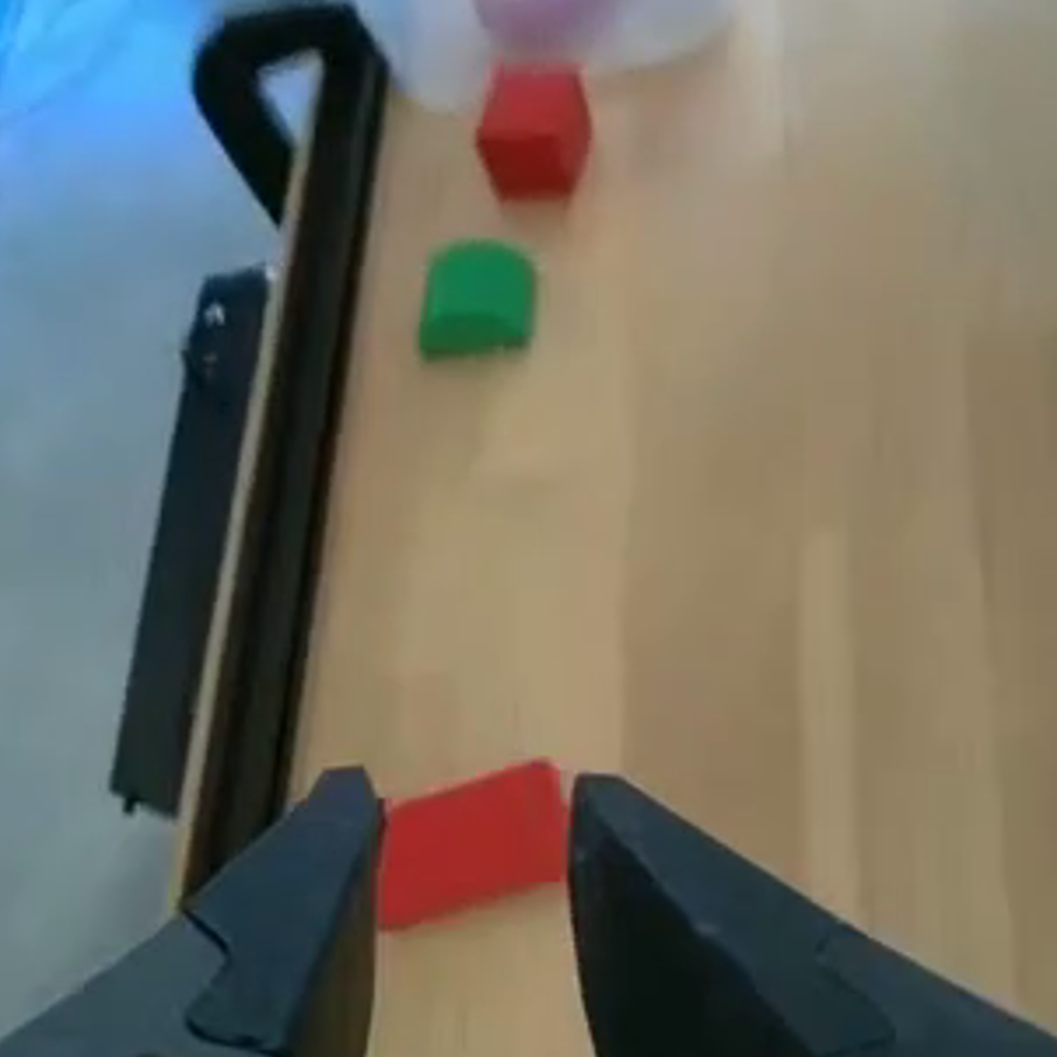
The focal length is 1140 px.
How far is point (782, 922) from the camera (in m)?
0.073
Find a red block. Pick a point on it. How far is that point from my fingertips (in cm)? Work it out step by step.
Where the fingertips would meet: pixel (480, 828), depth: about 11.0 cm
Red block: pixel (470, 845), depth: about 30.6 cm
Forward = object depth - fingertip depth = 30.6 - 11.0 = 19.6 cm
Right of the fingertips: about 1.6 cm
Down from the fingertips: about 3.9 cm
Straight-line distance = sqrt(forward^2 + right^2 + down^2) = sqrt(19.6^2 + 1.6^2 + 3.9^2) = 20.0 cm
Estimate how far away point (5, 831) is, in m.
1.416
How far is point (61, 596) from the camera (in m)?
1.538
